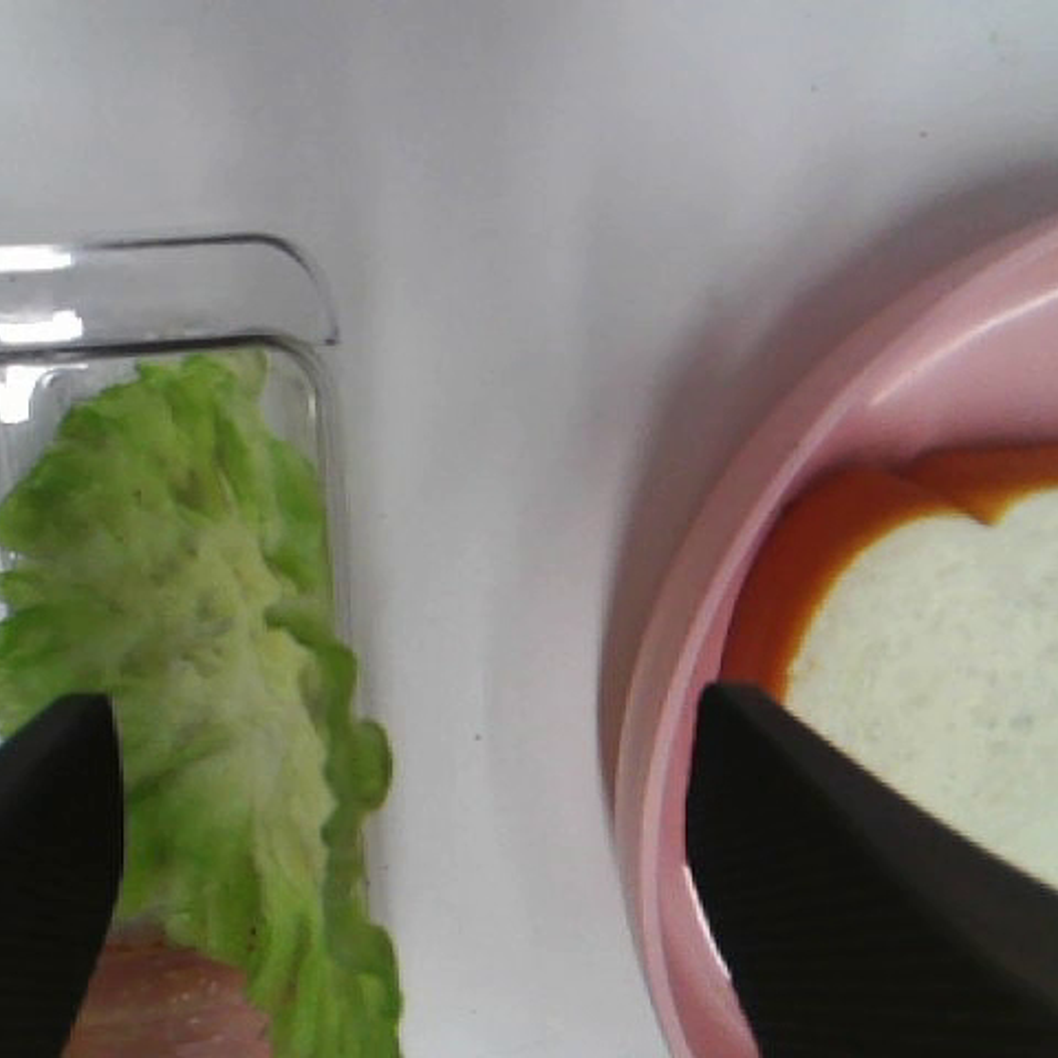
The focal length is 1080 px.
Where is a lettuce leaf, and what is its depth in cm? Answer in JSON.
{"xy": [168, 585], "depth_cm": 17.0}
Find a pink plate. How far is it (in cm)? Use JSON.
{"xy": [995, 351], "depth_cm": 19.5}
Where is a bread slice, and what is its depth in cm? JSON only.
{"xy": [922, 607], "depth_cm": 18.4}
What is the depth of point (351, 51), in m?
0.170
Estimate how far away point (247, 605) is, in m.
0.162
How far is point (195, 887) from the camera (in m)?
0.187
